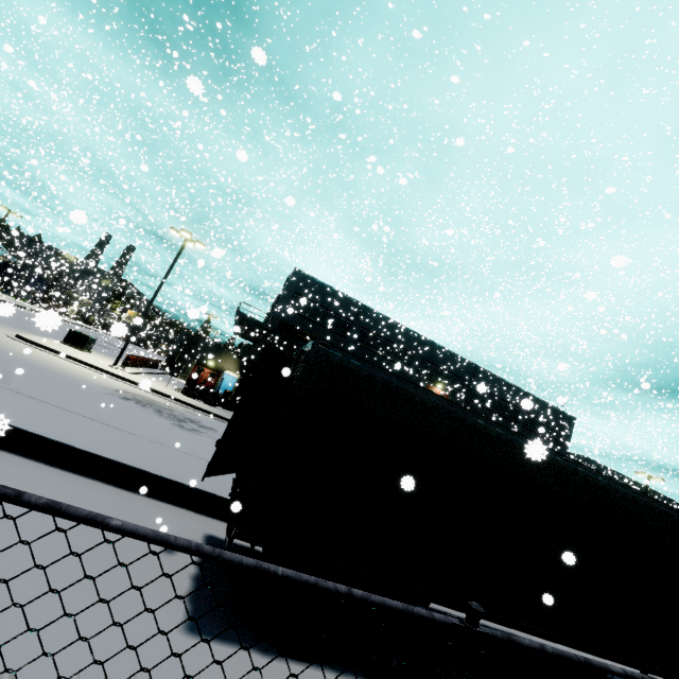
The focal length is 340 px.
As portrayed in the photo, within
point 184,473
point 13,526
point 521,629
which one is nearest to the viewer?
point 13,526

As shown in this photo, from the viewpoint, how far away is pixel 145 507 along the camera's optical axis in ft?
22.0

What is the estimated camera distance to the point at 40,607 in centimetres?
361

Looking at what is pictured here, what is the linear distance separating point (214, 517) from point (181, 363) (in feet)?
112

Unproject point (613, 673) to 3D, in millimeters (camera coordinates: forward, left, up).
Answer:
(1686, -1362, -1657)

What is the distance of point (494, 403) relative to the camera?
41.2 metres

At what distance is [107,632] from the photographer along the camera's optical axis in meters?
3.65

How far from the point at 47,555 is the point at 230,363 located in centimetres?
3662

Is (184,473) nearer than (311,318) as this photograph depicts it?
Yes

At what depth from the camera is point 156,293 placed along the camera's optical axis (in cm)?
2280

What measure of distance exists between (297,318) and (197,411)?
16.3 metres

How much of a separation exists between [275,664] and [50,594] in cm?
274

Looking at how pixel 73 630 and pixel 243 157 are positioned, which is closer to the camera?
pixel 73 630

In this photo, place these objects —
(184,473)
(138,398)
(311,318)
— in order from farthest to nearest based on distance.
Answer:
1. (311,318)
2. (138,398)
3. (184,473)

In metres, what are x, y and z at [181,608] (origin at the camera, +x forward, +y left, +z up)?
(4.46, 2.07, -3.53)

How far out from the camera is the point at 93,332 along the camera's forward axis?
59.5 meters

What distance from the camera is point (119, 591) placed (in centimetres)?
430

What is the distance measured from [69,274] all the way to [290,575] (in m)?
93.4

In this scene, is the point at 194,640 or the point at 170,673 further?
the point at 194,640

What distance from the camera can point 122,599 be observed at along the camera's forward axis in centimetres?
419

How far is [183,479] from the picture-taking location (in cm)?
767

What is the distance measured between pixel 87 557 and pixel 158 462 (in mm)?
3540

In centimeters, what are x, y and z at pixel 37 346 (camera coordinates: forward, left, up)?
(1845, 1641, -37)
